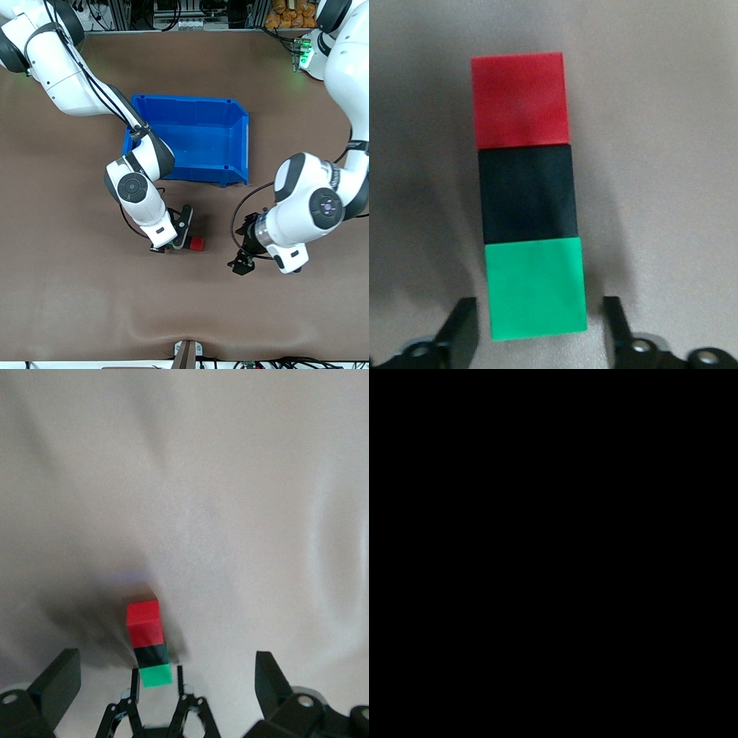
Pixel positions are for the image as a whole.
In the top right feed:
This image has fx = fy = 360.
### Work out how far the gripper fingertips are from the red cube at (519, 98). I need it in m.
The distance from the fingertips to the red cube at (519, 98) is 0.098 m.

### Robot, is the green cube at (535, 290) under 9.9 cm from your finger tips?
yes

